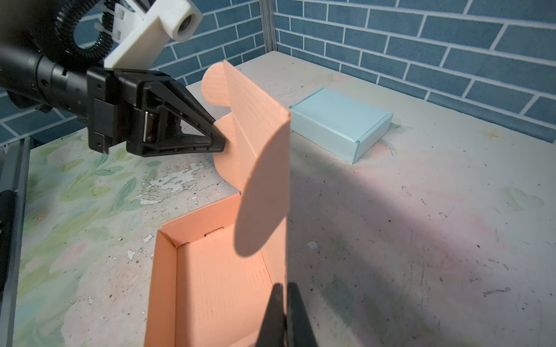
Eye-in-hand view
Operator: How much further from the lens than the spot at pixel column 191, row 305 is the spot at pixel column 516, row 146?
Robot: approximately 116 mm
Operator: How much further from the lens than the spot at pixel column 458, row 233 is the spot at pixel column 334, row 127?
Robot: approximately 82 mm
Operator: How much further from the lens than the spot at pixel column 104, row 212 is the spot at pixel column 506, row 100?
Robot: approximately 55 mm
